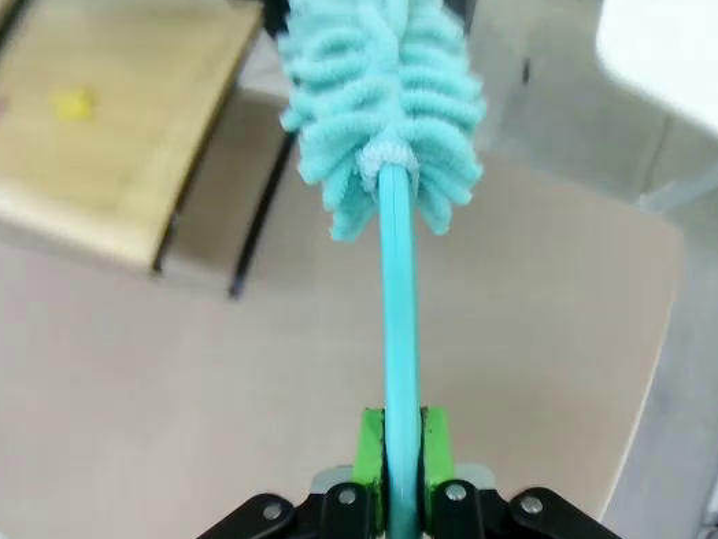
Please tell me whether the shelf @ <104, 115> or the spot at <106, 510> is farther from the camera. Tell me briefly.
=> I'd go with the spot at <106, 510>.
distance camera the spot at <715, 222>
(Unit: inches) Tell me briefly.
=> Somewhere near 48.4 inches.
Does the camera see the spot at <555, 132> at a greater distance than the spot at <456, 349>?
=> Yes.
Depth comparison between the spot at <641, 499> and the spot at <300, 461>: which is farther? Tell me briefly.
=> I'd go with the spot at <641, 499>.
